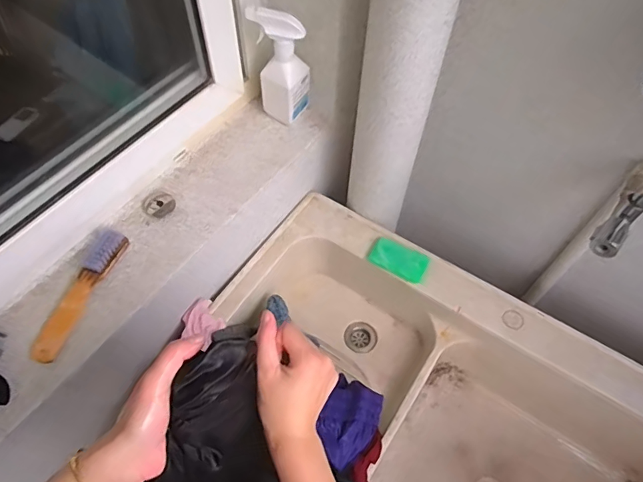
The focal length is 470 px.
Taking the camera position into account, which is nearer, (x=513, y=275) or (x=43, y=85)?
(x=513, y=275)

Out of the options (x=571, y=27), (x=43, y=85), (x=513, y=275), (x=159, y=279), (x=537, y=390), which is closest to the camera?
(x=571, y=27)

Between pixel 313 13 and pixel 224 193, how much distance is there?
306 mm

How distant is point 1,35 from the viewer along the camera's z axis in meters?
1.53

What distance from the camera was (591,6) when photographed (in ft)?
1.89

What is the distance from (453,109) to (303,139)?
0.26m

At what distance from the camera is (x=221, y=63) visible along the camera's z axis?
0.74m

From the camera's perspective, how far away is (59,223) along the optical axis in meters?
0.64

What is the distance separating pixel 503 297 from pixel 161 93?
26.22 inches

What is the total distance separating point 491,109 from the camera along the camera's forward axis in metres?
0.75

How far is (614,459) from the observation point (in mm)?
802

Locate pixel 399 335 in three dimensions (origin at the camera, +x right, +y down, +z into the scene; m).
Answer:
(0.151, 0.186, 0.922)

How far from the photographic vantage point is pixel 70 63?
1104mm

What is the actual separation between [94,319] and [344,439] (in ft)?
1.30

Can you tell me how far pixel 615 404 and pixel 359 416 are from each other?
432 mm

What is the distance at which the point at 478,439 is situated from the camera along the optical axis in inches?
34.04

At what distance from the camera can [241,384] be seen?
0.41m

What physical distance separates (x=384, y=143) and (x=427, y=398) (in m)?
0.49

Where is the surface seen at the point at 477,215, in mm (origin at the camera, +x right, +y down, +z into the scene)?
(306, -49, 941)

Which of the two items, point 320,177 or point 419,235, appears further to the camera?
point 419,235

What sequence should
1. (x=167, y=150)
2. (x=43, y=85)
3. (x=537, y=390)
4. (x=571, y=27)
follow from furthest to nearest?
1. (x=43, y=85)
2. (x=537, y=390)
3. (x=167, y=150)
4. (x=571, y=27)

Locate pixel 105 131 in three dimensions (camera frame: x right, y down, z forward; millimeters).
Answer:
(-312, -158, 685)
